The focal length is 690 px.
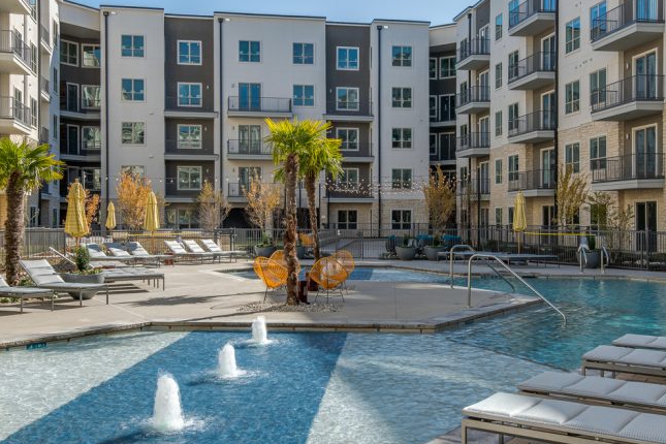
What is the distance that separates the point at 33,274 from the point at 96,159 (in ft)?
126

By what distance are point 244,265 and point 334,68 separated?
2832 centimetres

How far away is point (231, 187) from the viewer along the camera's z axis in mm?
48646

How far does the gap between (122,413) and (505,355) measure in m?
5.10

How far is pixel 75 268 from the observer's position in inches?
783

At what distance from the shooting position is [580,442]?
13.8 ft

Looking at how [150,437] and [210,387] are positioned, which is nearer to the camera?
[150,437]

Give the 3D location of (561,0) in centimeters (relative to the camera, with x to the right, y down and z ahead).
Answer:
(1203, -1168, 3574)

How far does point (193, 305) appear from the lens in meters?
14.0

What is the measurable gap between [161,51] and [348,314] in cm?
4096

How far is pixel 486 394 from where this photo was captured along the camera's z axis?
718 centimetres

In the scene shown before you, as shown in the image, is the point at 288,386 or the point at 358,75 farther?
the point at 358,75

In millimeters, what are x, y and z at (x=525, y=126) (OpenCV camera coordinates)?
(10922, -5437, 38693)

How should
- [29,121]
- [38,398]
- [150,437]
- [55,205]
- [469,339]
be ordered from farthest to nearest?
[55,205] → [29,121] → [469,339] → [38,398] → [150,437]

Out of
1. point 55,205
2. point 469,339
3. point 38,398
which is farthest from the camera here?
point 55,205

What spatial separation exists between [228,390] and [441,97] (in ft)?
157

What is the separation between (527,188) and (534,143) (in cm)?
274

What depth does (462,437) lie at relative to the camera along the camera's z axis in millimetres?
4650

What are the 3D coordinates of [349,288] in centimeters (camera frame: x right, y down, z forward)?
(42, 169, 1749)

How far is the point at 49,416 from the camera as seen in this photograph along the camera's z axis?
21.7 ft

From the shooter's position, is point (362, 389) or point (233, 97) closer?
point (362, 389)

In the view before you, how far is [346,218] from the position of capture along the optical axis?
51.3 metres

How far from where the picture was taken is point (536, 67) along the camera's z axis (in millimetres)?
37052
